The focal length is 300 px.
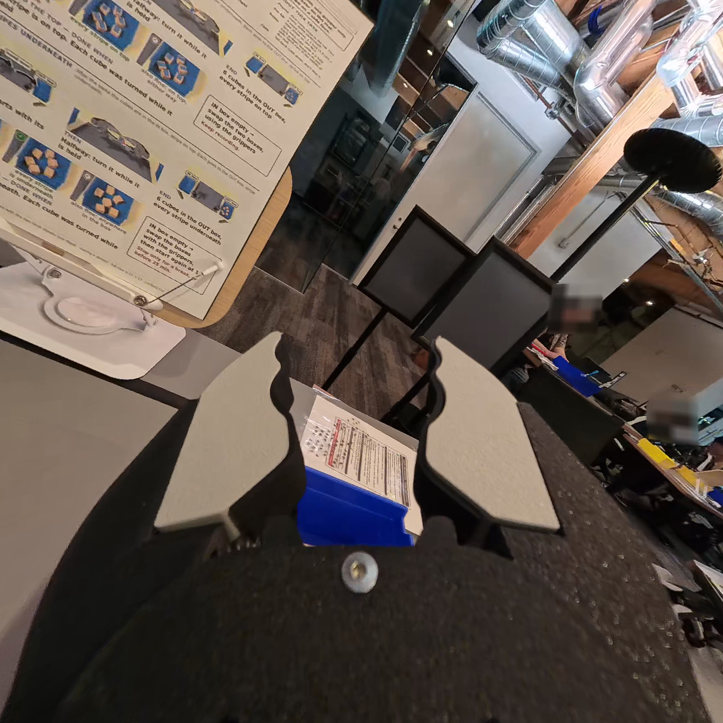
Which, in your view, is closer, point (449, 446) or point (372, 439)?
point (449, 446)

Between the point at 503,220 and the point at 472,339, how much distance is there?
3761 millimetres

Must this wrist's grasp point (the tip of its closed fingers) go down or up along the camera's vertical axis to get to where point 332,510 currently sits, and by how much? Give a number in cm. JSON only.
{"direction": "down", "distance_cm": 19.5}

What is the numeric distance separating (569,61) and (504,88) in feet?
2.48

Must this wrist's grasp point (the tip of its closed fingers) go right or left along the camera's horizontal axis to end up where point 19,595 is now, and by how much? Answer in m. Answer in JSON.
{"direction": "left", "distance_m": 0.258}

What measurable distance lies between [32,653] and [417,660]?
0.177 feet

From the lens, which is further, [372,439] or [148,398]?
[372,439]

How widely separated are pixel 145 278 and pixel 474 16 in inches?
161.04

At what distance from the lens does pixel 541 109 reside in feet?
10.38

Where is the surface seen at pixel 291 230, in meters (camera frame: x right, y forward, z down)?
(-1.001, 4.348, -1.881)

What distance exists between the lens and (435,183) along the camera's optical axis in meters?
3.52

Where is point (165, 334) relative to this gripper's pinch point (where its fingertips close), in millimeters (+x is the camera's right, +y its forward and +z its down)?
(-321, 353, -33)

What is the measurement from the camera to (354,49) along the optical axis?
1.210 feet

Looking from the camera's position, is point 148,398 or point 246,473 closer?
point 246,473

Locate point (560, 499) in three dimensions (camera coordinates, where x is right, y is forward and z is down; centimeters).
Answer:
(4.2, 6.4, 2.9)

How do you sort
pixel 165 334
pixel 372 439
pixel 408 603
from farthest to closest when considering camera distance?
pixel 372 439, pixel 165 334, pixel 408 603

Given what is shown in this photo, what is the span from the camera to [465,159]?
3.40 meters

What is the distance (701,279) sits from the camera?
4.08 m

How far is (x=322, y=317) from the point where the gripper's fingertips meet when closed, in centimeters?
266.8

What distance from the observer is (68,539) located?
0.27 metres

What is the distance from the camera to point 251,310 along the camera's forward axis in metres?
2.12

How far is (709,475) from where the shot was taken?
305.8 centimetres

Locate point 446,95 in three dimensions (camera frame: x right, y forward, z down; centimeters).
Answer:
(89.3, 317.5, -278.5)

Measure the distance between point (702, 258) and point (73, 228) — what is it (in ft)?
18.82

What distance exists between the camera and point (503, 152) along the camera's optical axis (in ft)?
11.15

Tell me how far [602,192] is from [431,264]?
15.721 feet

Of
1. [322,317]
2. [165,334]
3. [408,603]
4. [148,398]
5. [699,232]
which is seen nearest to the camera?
[408,603]
